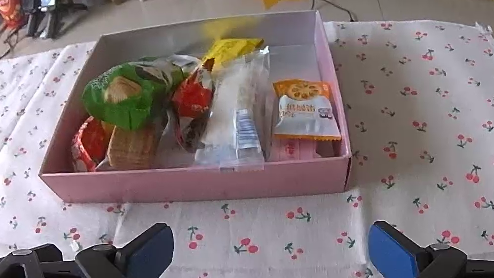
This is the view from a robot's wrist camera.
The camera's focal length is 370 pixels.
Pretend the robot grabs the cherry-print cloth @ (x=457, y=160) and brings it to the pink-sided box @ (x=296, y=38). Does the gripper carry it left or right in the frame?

left

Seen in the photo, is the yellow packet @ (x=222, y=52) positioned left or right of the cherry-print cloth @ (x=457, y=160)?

left

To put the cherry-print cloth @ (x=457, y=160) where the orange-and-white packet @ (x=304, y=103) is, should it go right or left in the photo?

left

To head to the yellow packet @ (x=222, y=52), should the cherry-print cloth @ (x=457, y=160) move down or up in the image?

up

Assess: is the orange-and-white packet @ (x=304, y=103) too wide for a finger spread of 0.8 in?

yes

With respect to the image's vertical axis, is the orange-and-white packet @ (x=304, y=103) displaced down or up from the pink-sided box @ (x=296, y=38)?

down

